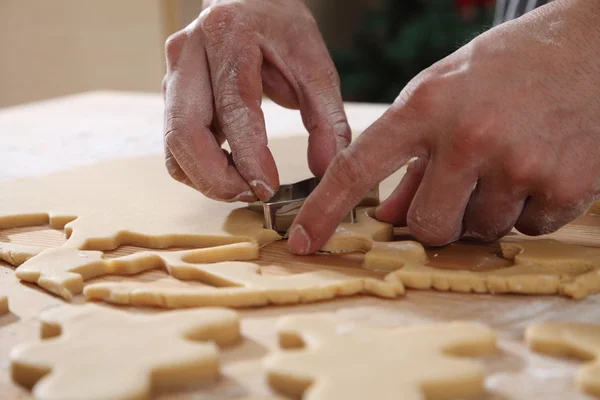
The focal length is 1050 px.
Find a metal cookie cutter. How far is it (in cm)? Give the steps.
Position in the image: (294, 202)
Endpoints: (248, 207), (378, 195)
Span in pixels = √((378 - 248)² + (207 - 195)²) = 131 px
Real span ≈ 6.8 cm
Distance = focal length · real span / span in pixels = 1050 · 6.8 / 131 = 54.5 cm
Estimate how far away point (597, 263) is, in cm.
48.6
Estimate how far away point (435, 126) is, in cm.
48.7
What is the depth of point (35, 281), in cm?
49.4
